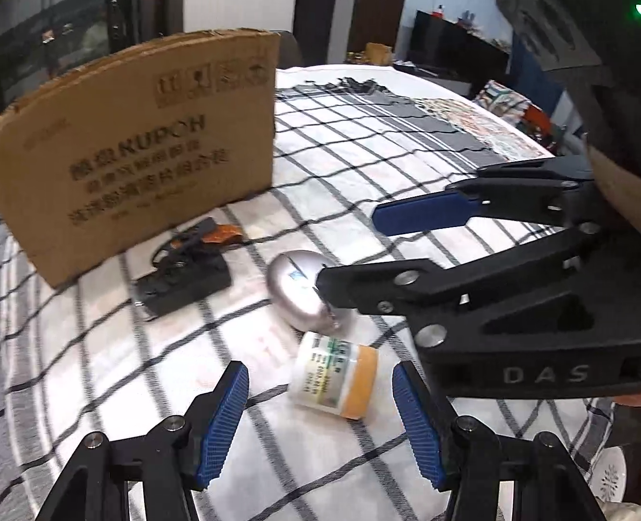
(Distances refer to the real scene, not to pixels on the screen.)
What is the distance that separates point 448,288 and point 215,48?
0.195 meters

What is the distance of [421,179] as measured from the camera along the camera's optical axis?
32.2cm

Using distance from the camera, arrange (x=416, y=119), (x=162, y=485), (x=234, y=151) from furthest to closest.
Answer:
(x=416, y=119), (x=234, y=151), (x=162, y=485)

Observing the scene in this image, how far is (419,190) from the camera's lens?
307mm

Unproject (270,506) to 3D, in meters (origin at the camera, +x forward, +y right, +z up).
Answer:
(0.111, -0.026, -0.126)

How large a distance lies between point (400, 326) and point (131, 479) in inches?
7.03

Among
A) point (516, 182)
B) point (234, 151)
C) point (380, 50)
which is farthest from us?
point (380, 50)

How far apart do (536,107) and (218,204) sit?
111.2cm

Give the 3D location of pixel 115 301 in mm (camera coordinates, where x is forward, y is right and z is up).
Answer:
(180, -153, -26)

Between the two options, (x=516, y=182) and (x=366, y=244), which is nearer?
(x=516, y=182)

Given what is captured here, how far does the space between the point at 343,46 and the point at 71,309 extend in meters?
3.055

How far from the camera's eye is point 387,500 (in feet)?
0.385

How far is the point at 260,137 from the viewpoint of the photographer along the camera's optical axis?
225 millimetres

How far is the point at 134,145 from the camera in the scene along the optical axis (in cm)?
15.9

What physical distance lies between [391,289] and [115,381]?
0.174 m

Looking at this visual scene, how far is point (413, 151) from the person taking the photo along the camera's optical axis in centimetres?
37.1

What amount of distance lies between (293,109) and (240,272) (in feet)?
1.104

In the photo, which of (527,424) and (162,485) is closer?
(162,485)

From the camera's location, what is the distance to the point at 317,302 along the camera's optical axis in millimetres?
166

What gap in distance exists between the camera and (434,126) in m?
0.461

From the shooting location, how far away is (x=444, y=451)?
0.062 metres

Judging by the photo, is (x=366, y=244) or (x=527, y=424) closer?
(x=527, y=424)

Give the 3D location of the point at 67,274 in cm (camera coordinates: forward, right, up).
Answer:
(17.5, -20.8, -0.4)
